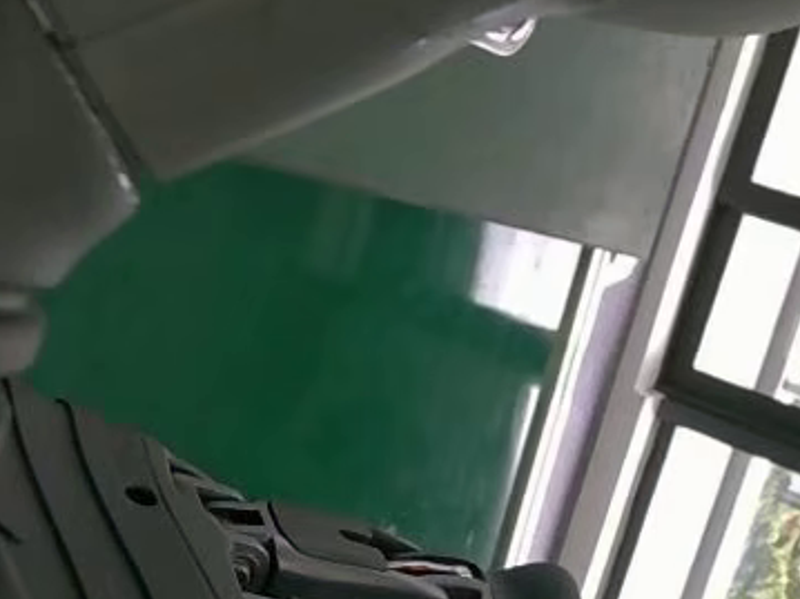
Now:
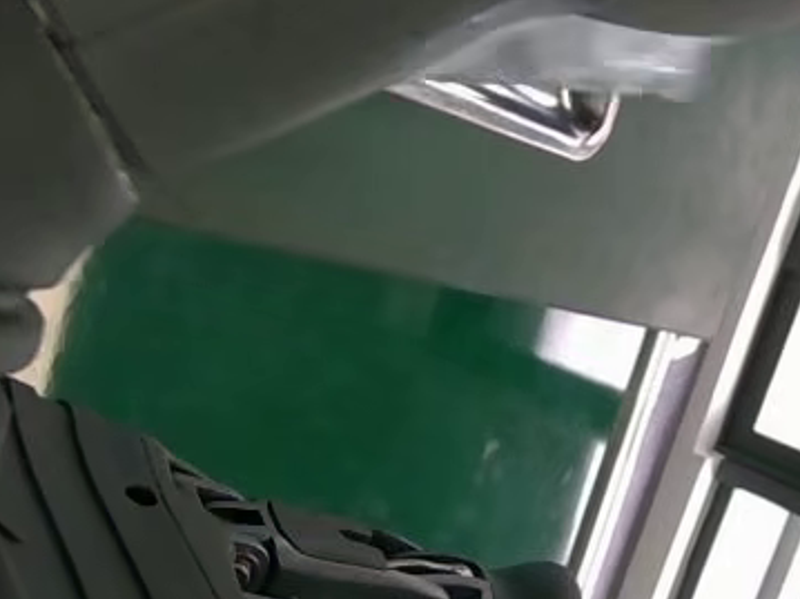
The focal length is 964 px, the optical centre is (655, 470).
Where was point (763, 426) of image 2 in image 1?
[702, 363]
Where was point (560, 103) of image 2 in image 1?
out of view
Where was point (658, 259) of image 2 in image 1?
[590, 174]
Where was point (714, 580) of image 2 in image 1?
[658, 521]
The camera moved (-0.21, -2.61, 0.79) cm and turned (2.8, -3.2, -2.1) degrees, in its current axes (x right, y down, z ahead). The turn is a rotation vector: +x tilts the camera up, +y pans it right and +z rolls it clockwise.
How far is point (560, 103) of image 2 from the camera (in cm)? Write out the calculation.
Match in image 1: out of view, so can't triangulate
Depth by eye ≈ 36.1 cm
